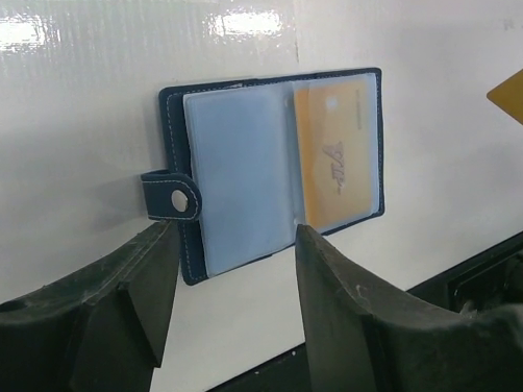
Report x, y, z in centimeters for the gold card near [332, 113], relative to the camera, with axes x forward, y right, z up.

[24.7, 5.1, 4.3]

